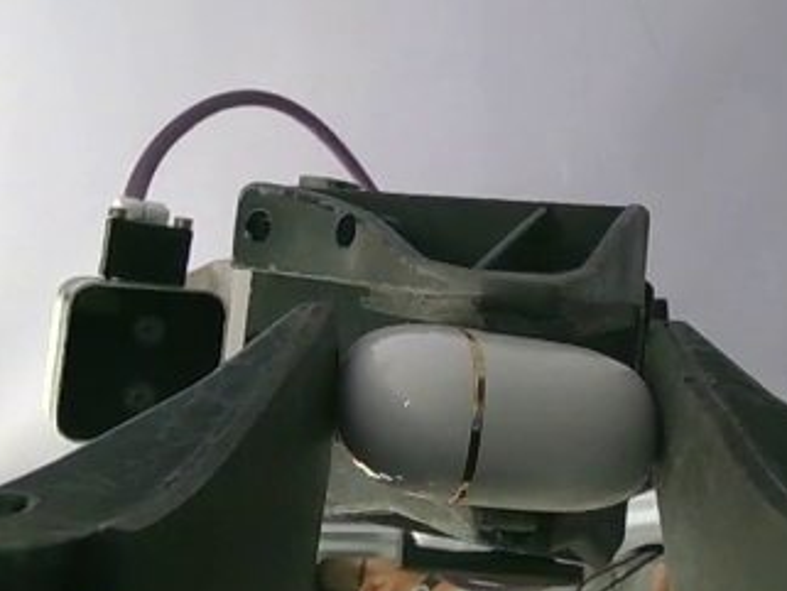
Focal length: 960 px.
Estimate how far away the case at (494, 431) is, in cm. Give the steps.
Real size ≈ 2.4 cm
Edge pixels: (484, 509), (508, 337)
Size in the image = √((508 − 484)² + (509 − 337)²) = 174 px
Depth = focal length × real size / size in the image = 960 × 2.4 / 174 = 13.2 cm
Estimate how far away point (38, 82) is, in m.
0.75
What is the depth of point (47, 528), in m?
0.07
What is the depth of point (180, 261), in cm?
26.2
